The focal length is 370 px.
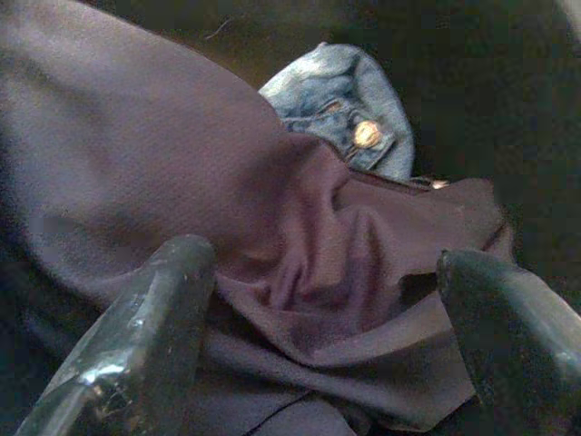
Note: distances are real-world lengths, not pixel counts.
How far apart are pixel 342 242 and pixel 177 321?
89mm

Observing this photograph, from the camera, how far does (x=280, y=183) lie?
14.6 cm

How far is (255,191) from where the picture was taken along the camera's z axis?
0.439 ft

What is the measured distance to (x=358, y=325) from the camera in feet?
0.453

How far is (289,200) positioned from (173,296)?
86 millimetres

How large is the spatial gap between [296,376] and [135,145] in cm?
8.9

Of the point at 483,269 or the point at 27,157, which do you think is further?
the point at 27,157

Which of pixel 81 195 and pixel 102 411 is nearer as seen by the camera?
pixel 102 411

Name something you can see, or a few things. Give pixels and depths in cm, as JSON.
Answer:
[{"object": "denim", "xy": [354, 109], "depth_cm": 29.9}, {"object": "purple garment", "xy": [182, 181], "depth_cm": 11.4}]

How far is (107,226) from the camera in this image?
0.339 ft

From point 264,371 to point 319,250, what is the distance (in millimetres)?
49

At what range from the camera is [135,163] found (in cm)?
10.9

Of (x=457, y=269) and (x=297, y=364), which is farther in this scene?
(x=297, y=364)

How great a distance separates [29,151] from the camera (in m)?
0.108

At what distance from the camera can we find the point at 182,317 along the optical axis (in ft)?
0.234

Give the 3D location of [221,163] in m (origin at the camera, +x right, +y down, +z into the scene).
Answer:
(-0.023, -0.019, 0.123)

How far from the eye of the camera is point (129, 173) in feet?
0.353

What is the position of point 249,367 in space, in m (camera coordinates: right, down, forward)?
(-0.013, 0.046, 0.115)
